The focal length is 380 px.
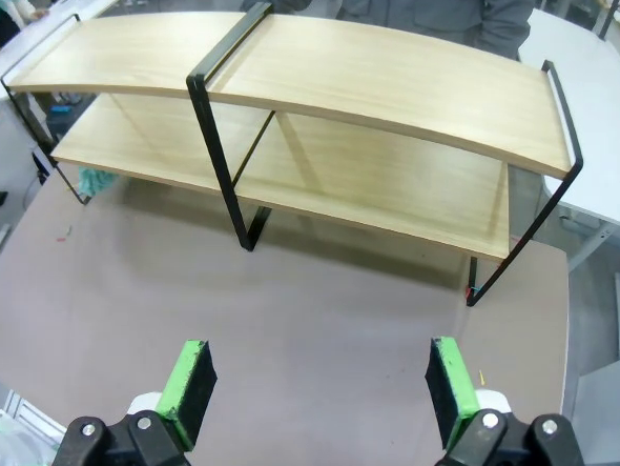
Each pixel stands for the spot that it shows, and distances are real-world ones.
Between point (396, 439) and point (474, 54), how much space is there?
54.4cm

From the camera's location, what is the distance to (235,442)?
0.50 metres

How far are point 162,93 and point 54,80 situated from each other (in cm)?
21.4

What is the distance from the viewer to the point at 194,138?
59.9cm

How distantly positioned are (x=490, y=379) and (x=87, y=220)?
82.9 centimetres

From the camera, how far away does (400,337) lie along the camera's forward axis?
22.74 inches

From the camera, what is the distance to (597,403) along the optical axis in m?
0.95

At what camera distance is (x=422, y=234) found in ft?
1.60

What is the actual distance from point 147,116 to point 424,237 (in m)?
0.53

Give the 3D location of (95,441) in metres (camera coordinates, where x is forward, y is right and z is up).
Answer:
(0.085, -0.062, -0.059)

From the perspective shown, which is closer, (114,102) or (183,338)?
(183,338)

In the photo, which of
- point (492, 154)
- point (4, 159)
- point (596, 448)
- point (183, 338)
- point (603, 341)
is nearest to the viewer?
point (492, 154)

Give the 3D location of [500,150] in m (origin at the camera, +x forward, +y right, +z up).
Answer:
(0.331, 0.184, 0.080)

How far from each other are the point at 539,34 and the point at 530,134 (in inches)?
47.46

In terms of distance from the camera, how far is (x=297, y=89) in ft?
1.23

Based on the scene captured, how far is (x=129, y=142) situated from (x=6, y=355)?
0.50 meters

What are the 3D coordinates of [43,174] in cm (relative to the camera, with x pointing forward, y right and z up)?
(176.7, -150.5, 34.4)

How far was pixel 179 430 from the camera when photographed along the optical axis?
0.10m

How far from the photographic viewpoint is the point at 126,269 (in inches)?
25.80

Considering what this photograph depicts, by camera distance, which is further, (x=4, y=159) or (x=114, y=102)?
(x=4, y=159)

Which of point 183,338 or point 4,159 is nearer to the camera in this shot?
point 183,338

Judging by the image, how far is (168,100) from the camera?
0.66 m

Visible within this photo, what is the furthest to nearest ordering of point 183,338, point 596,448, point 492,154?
point 596,448 → point 183,338 → point 492,154
